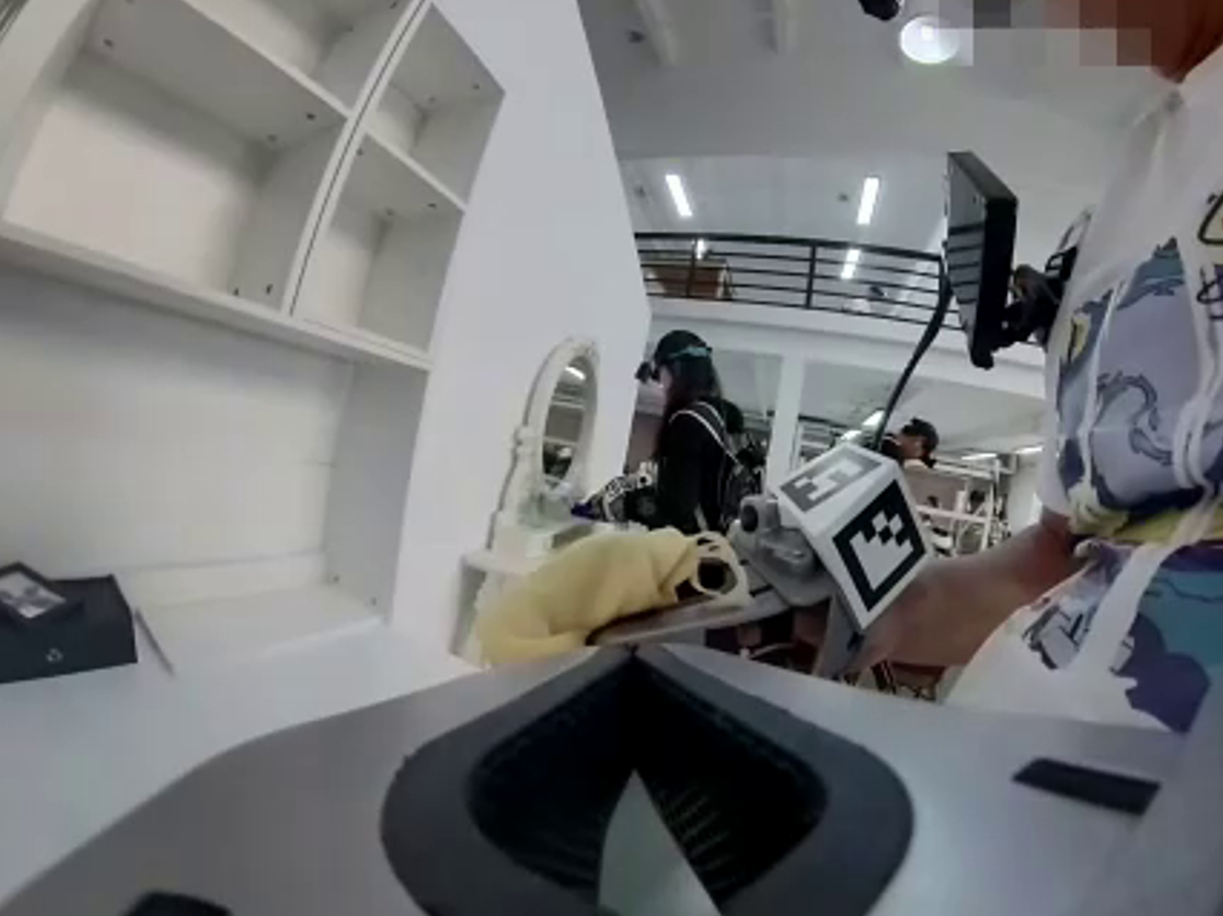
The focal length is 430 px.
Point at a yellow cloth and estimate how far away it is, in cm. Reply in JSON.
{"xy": [624, 572], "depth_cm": 21.7}
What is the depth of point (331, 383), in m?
0.793
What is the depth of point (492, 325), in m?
1.275
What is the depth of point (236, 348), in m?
0.592
